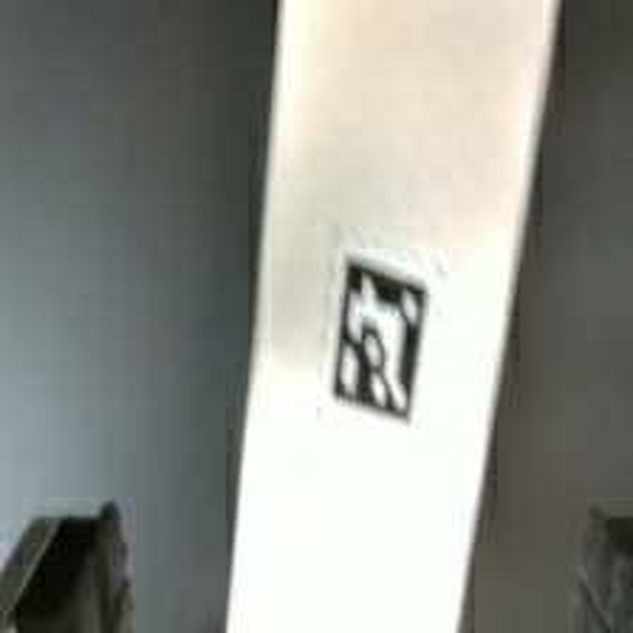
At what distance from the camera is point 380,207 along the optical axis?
0.102 metres

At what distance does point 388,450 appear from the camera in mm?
110

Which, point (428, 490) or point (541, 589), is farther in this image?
point (541, 589)

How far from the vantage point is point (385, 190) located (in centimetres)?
10.1

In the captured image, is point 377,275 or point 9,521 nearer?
point 377,275

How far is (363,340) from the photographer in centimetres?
10.6

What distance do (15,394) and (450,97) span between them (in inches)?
5.25

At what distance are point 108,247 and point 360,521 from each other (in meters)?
0.084

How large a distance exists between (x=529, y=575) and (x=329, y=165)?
0.111m

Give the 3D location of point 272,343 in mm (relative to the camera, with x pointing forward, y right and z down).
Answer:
(105, -11, 4)

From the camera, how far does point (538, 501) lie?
0.149m

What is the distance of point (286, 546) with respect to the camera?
11.3 centimetres

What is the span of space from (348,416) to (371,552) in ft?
0.071

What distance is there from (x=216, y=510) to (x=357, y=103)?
0.088 meters

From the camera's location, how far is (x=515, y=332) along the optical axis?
0.458 ft

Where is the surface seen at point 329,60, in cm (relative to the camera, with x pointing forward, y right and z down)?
(9.7, 0.2, -3.1)

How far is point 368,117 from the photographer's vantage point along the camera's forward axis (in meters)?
0.099

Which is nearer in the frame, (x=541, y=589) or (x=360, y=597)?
(x=360, y=597)

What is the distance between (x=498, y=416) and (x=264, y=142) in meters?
0.088

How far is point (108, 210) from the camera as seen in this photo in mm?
129

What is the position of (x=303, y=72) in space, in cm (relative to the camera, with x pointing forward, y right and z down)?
(9.7, -0.4, -2.9)
